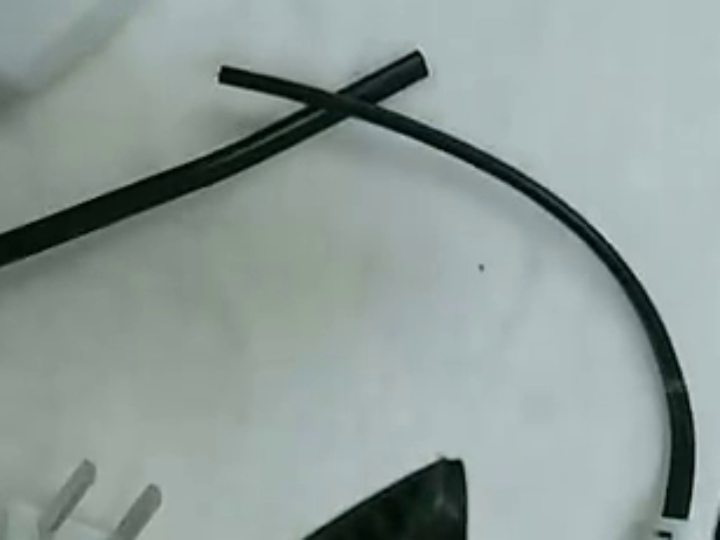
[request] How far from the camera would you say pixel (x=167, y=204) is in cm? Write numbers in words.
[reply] Twenty centimetres.
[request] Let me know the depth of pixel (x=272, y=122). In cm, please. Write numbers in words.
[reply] Twenty centimetres.
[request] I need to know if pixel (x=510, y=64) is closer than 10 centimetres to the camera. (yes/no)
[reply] No.
